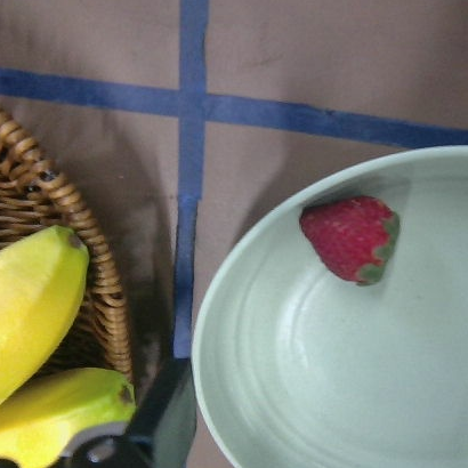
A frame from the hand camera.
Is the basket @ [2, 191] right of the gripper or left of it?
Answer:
left
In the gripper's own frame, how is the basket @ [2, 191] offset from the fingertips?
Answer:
left by 0.133 m / up by 0.047 m / forward by 0.054 m
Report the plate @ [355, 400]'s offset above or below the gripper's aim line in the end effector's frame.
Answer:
down by 0.050 m
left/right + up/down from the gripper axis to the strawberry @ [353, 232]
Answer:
right by 0.001 m / up by 0.036 m
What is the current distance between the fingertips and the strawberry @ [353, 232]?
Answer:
about 0.047 m
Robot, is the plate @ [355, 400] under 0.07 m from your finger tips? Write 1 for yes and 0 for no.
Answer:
0
